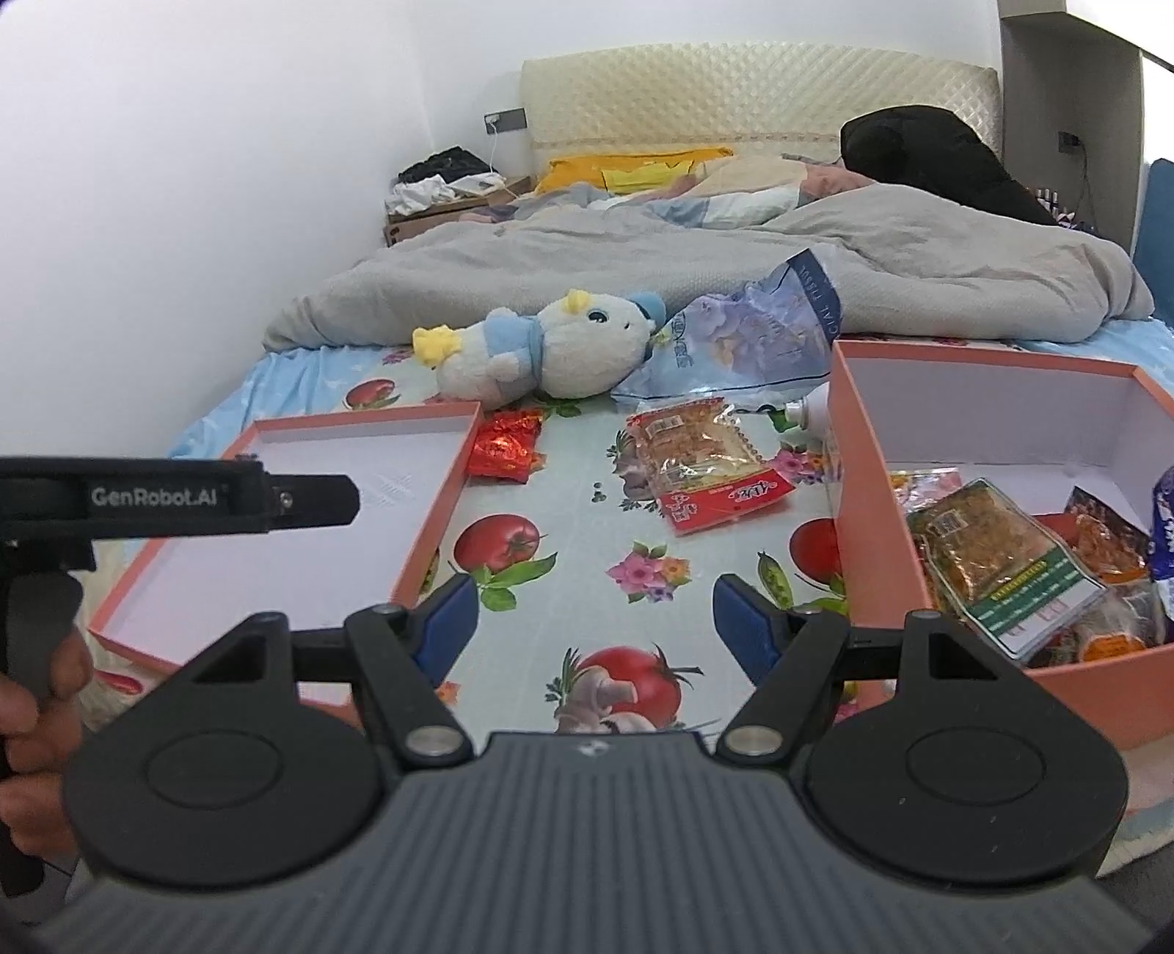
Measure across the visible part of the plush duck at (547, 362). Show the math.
Physical span ≈ 9.0 cm
Endpoints: (536, 315), (556, 397)
Span in the image = √((556 − 536)² + (397 − 315)²) = 84 px
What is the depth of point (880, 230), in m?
0.748
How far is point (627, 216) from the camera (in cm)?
94.3
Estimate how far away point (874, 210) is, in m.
0.780
